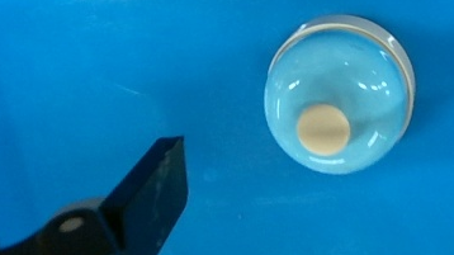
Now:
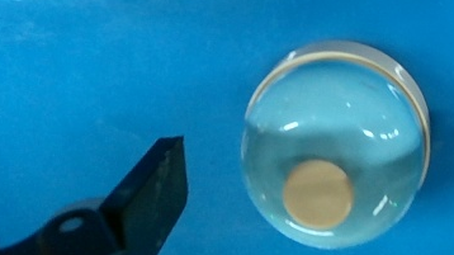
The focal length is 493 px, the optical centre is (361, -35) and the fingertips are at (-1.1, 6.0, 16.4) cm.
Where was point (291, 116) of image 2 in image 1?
[301, 74]
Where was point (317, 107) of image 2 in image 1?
[321, 66]
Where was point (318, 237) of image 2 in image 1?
[327, 164]
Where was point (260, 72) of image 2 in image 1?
[277, 43]
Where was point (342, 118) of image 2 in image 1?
[341, 74]
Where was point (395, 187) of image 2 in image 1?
[384, 125]
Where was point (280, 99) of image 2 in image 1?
[292, 62]
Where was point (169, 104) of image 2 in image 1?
[204, 72]
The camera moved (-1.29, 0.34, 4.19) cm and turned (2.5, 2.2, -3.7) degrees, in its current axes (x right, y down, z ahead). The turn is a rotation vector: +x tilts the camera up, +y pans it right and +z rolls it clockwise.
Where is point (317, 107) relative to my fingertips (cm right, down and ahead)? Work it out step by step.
Match in image 1: (321, 66)
Lens distortion: small
Without the rotation = (321, 66) rotated by (-2.5, -2.2, 3.7) degrees = (294, 86)
Disparity in x = 294 - 317 = -23 px
Pixels from centre = 294 - 361 = -67 px
Depth = (focal length * move right - pixels from centre * move ahead) / disparity = (493 * (-1.29) - (-67) * 4.19) / (-23) = (-635.97 - (-280.73)) / (-23) = -355.24 / (-23) = 15.4 cm
Right of the camera = (x - centre x) * depth / focal length = (317 - 361) * 15.4 / 493 = -1.4 cm
Down from the camera = (y - centre y) * depth / focal length = (107 - (-35)) * 15.4 / 493 = 4.4 cm
Offset = (right, down, depth) - fingertips = (-1.4, 4.4, 15.4) - (-1.1, 6.0, 16.4) = (-0.3, -1.6, -1.0) cm
Would the fingertips close on that exact spot? maybe
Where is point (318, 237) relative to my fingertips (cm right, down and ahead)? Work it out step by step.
Match in image 1: (327, 164)
Lens distortion: small
Without the rotation = (327, 164) rotated by (-2.5, -2.2, 3.7) degrees = (293, 187)
Disparity in y = 187 - 237 = -50 px
Pixels from centre = 187 - (-35) = 222 px
Depth = (focal length * move down - pixels from centre * move ahead) / disparity = (493 * 0.34 - 222 * 4.19) / (-50) = (167.62 - 930.18) / (-50) = -762.56 / (-50) = 15.3 cm
Right of the camera = (x - centre x) * depth / focal length = (318 - 361) * 15.3 / 493 = -1.3 cm
Down from the camera = (y - centre y) * depth / focal length = (237 - (-35)) * 15.3 / 493 = 8.4 cm
Offset = (right, down, depth) - fingertips = (-1.3, 8.4, 15.3) - (-1.1, 6.0, 16.4) = (-0.2, 2.4, -1.1) cm
Would the fingertips close on that exact spot? no
